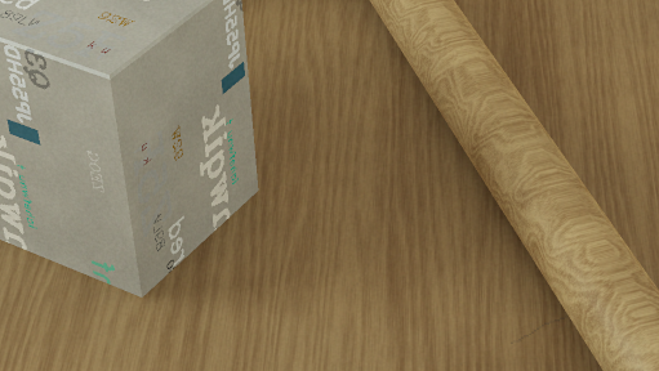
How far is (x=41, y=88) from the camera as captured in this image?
481 mm

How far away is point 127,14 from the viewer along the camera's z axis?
48.7cm

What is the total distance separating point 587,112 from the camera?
57.6 cm

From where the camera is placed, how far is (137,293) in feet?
1.668

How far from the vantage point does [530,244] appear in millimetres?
499

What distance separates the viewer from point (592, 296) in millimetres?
468

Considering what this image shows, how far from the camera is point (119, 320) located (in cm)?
50.2

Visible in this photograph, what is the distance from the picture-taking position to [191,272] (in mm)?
518

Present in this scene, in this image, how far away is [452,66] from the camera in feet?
1.834
